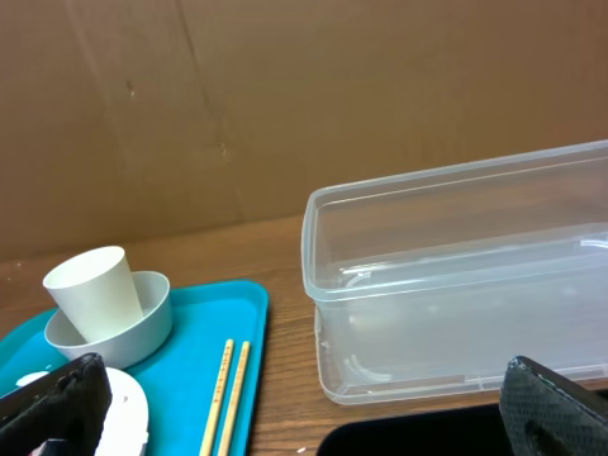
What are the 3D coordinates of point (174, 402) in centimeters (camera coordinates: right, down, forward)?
(-10.8, 14.5, 34.1)

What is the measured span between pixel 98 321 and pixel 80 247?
37.0 cm

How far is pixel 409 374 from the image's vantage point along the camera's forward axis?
0.306 meters

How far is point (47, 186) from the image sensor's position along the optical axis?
65.1 cm

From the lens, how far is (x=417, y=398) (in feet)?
0.976

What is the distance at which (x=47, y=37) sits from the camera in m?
0.548

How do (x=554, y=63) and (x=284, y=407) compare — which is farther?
(x=554, y=63)

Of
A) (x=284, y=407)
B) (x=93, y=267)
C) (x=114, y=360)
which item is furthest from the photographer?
(x=93, y=267)

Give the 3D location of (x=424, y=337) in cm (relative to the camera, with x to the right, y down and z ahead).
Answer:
(8.9, 8.1, 30.2)

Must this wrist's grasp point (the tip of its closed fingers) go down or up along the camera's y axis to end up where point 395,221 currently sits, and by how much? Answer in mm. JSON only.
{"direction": "up", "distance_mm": 42}

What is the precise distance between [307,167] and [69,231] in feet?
1.370

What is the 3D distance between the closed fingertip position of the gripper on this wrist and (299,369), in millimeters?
269

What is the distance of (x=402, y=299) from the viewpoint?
277 mm

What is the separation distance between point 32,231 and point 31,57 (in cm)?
28.6

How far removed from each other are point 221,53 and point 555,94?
449 millimetres

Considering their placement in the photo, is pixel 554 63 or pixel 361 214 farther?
pixel 554 63

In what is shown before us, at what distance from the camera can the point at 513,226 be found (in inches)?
17.16

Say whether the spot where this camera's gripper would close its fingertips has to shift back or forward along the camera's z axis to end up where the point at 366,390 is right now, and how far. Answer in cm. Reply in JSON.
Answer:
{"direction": "forward", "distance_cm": 21.4}

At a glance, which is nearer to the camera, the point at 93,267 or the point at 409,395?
the point at 409,395

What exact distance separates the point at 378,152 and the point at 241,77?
21.8 cm

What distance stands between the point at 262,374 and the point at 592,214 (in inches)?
14.42

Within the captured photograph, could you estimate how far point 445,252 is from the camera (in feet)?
1.471

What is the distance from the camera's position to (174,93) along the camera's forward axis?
57.2 centimetres

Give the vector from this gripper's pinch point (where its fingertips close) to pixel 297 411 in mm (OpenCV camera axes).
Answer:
(-5, 104, 216)

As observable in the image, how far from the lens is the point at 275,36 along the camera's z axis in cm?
53.2

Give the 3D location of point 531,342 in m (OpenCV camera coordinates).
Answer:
(0.166, 0.084, 0.298)

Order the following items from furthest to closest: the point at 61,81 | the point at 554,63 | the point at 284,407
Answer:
1. the point at 61,81
2. the point at 554,63
3. the point at 284,407
